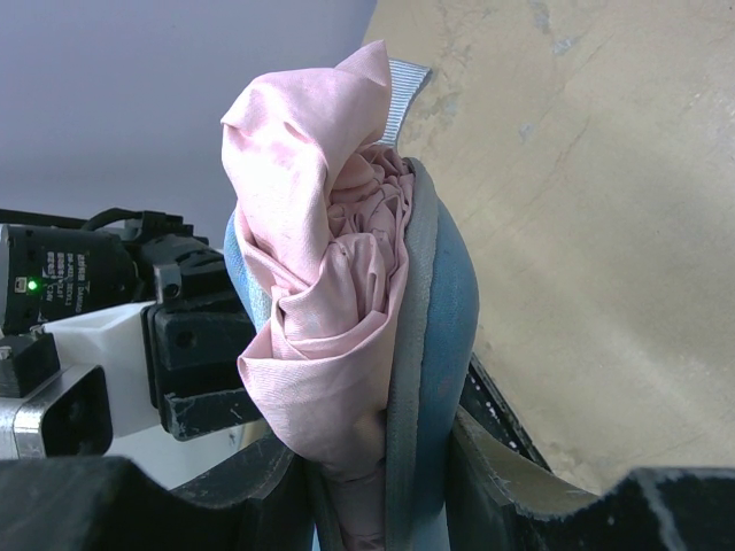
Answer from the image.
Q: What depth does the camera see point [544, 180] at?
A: Roughly 395 mm.
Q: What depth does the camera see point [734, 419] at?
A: Roughly 271 mm.
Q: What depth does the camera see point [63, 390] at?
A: Roughly 191 mm.
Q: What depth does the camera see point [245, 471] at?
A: Roughly 85 mm.
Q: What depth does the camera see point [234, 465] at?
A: Roughly 88 mm.
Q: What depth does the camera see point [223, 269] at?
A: Roughly 242 mm.
